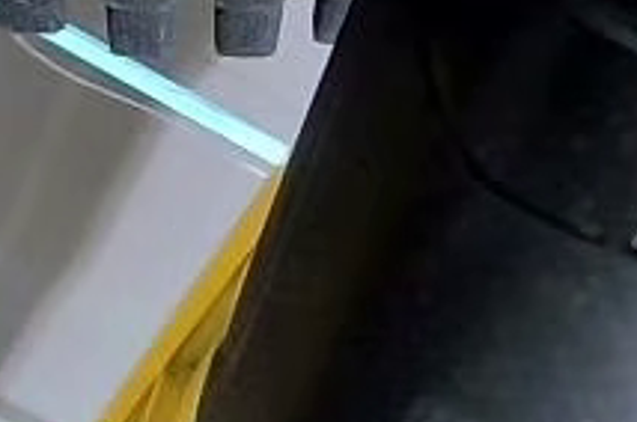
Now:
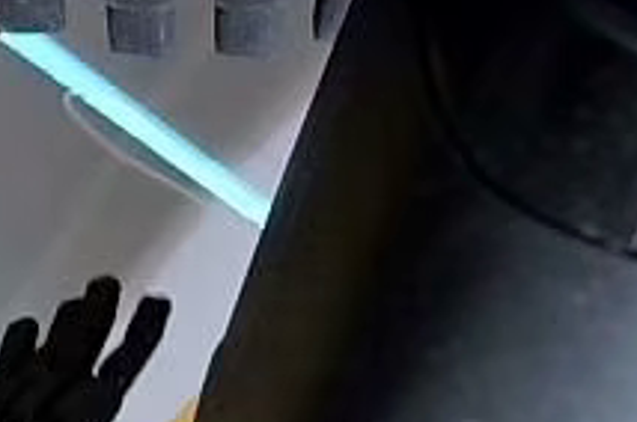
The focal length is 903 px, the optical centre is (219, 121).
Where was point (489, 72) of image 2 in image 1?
on the gripper
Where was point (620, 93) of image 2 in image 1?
on the gripper
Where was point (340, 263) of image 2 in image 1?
on the gripper
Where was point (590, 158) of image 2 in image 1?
on the gripper
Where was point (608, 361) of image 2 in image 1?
on the gripper
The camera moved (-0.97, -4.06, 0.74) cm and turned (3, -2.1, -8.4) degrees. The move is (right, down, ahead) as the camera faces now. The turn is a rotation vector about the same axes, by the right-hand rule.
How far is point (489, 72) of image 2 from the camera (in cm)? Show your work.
Same point in image 1: it moves with the camera, so can't triangulate
Estimated depth ~ 5.4 cm
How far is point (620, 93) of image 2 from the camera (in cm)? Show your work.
Same point in image 1: it moves with the camera, so can't triangulate
Estimated depth ~ 5.1 cm
